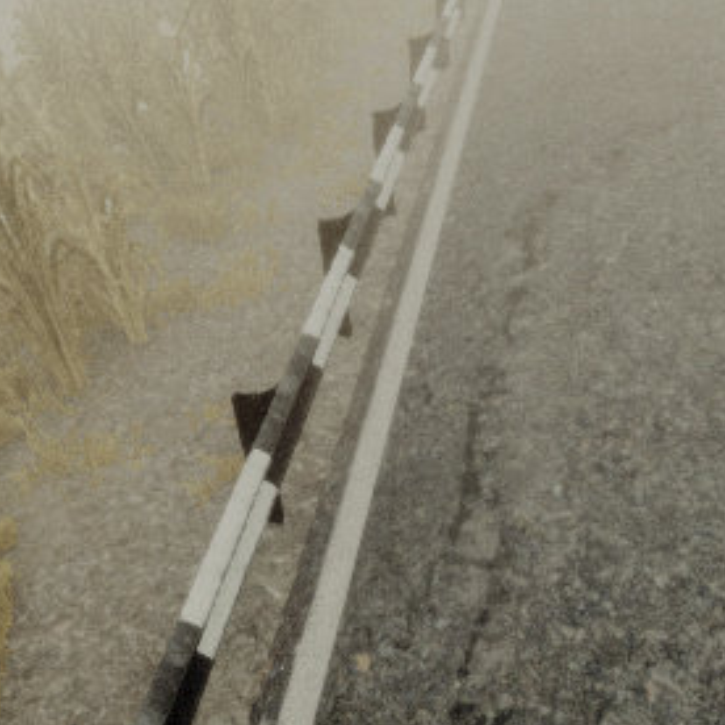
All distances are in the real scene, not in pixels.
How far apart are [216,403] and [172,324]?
4.24ft

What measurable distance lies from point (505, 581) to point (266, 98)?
7.73 metres

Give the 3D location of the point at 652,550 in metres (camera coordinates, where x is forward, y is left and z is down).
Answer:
(4.10, -1.35, 0.92)

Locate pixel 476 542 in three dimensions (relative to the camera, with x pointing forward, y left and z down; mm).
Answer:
(4283, -562, 936)

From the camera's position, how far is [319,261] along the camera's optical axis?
297 inches

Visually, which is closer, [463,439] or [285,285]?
[463,439]

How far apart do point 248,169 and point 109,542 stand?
568cm

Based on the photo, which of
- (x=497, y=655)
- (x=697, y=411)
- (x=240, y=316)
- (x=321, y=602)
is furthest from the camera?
(x=240, y=316)

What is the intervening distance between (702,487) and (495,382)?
4.69 ft

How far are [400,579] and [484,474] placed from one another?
87 cm

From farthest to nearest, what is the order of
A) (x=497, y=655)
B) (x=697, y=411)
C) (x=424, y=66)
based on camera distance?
(x=424, y=66) > (x=697, y=411) > (x=497, y=655)

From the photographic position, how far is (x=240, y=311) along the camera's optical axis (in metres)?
6.97

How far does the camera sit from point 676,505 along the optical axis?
433 centimetres

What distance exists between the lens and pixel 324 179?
29.6 feet

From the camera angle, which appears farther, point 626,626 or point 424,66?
point 424,66

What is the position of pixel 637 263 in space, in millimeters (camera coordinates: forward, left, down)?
(6360, -1857, -614)

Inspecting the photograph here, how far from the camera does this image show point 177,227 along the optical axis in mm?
8190

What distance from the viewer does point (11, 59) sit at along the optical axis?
58.8 feet

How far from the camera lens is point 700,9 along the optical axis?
10.9 meters

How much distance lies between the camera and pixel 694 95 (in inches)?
345

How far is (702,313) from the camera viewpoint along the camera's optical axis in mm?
5718

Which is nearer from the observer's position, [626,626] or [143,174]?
[626,626]

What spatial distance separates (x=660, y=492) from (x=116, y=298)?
13.7 ft
